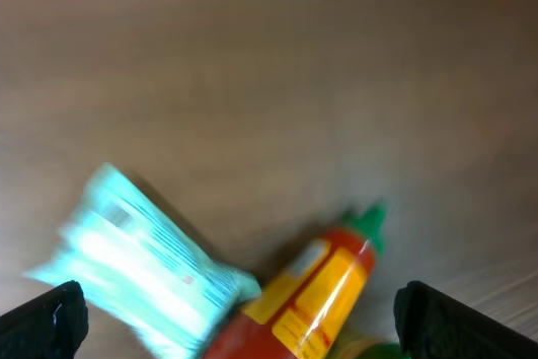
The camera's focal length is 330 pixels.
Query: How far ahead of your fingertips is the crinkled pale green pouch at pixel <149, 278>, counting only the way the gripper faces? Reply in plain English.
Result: Only counting the approach direction, the crinkled pale green pouch at pixel <149, 278> is forward of the fingertip plane by 3 in.
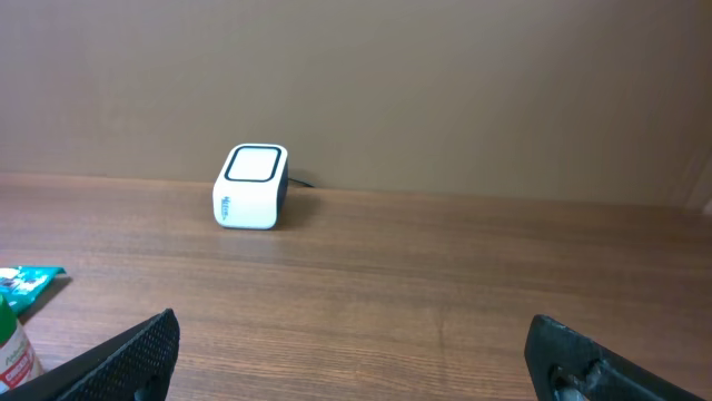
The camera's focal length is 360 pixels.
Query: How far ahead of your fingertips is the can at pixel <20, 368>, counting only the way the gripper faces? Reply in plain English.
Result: Only counting the approach direction, the can at pixel <20, 368> is forward of the fingertip plane by 4 in.
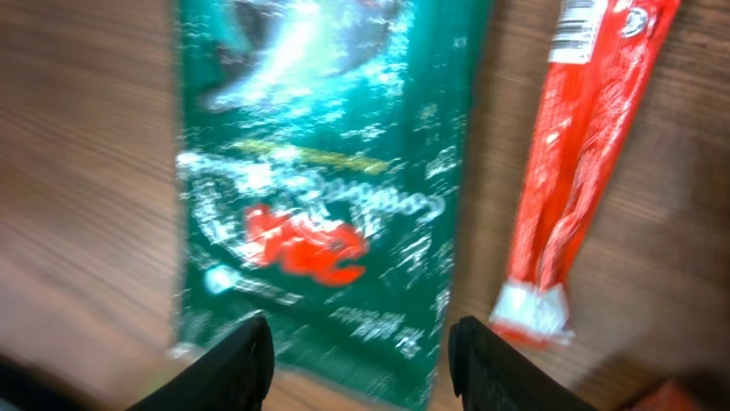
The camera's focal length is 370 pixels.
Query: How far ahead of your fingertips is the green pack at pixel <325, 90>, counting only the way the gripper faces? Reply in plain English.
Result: Only counting the approach direction, the green pack at pixel <325, 90> is forward of the fingertip plane by 3 in.
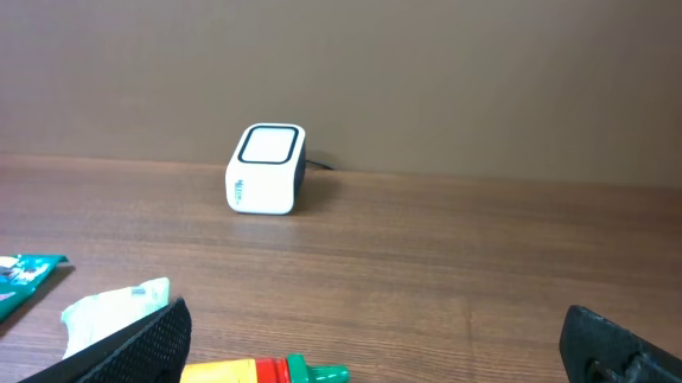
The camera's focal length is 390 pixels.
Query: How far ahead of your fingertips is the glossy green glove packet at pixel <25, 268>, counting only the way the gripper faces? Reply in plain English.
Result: Only counting the approach direction, the glossy green glove packet at pixel <25, 268> is forward of the fingertip plane by 9 in.
